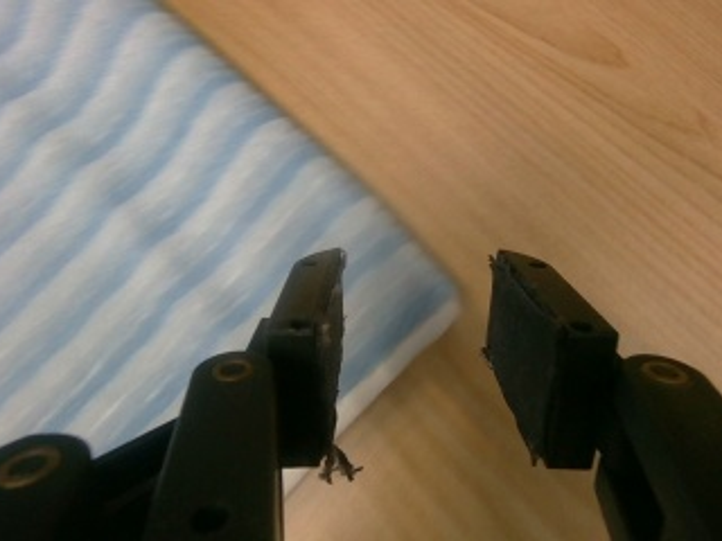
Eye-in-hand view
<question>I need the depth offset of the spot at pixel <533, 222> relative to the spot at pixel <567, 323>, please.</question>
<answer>The spot at pixel <533, 222> is 3.2 in farther back.</answer>
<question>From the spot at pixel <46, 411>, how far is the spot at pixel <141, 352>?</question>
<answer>Best guess: 1.4 in.</answer>
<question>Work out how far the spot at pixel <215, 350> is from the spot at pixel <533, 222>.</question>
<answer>I get 4.3 in.</answer>
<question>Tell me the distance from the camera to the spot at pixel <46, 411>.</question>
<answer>The spot at pixel <46, 411> sits about 6.2 in away.</answer>
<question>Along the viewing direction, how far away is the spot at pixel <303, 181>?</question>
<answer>6.4 in, roughly.</answer>
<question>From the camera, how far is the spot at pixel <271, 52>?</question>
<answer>It's about 6.8 in away.</answer>
